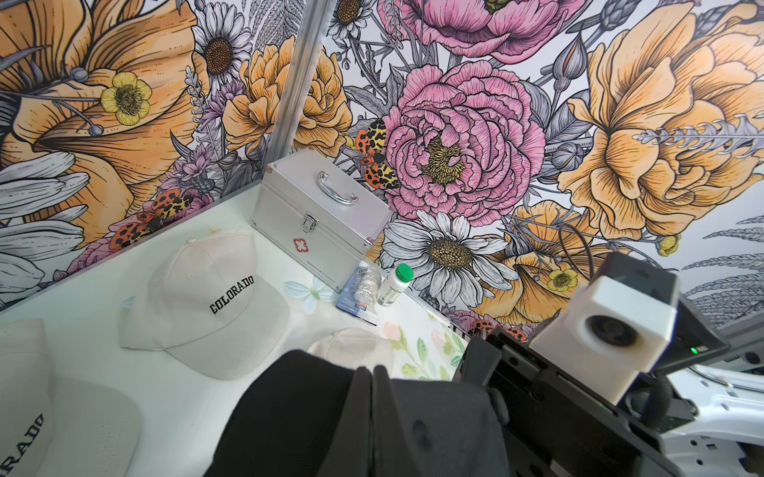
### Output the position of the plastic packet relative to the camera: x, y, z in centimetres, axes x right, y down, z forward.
(-3.8, 14.5, 59.2)

